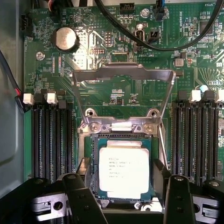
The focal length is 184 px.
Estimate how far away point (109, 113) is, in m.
0.164
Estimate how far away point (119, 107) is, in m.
0.163
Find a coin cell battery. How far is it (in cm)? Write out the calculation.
Pixel: (65, 38)
Opposite edges: (56, 29), (75, 51)
Size in pixels = √((75 - 56)² + (51 - 29)²) = 29 px
True size ≈ 2.5 cm
Distance from the camera = focal length · true size / size in pixels = 184 · 2.5 / 29 = 15.9 cm
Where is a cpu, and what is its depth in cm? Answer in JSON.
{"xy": [123, 172], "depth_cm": 15.5}
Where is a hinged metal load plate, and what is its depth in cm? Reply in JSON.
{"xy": [122, 74], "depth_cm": 10.4}
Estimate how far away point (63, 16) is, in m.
0.166
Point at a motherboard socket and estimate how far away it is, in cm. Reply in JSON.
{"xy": [121, 133], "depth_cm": 15.9}
